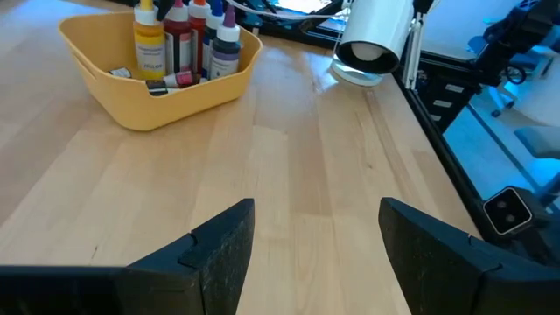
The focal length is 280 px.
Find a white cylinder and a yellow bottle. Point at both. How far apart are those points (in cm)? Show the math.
White cylinder: pixel (378, 25), depth: about 43.3 cm
Yellow bottle: pixel (149, 27), depth: about 32.6 cm
Gap across the image: about 30.7 cm
Depth gap = 43.3 - 32.6 = 10.7 cm
Total distance = sqrt(gap across the image^2 + depth gap^2) = sqrt(30.7^2 + 10.7^2) = 32.5 cm
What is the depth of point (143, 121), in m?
0.30
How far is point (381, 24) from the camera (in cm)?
43.3
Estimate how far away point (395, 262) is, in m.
0.09
